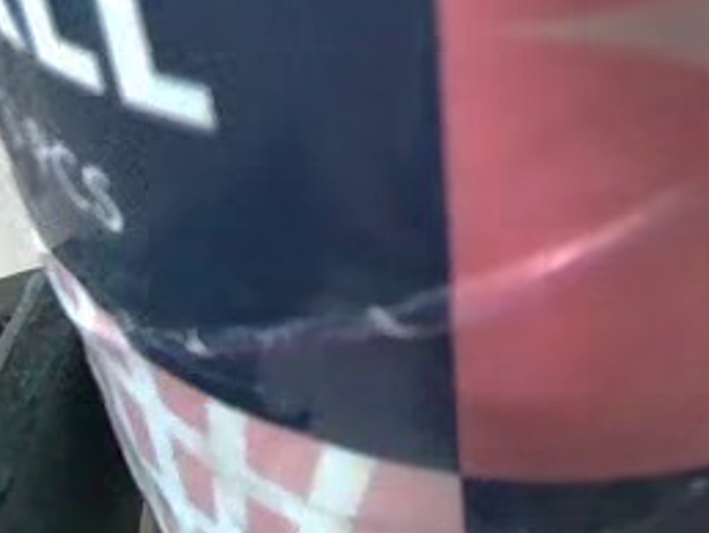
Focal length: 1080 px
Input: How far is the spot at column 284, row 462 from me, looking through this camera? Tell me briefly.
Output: About 2.2 inches from the camera.
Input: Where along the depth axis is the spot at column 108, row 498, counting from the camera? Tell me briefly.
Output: That's 3.1 inches.
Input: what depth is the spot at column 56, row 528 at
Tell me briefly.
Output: Roughly 2.7 inches.
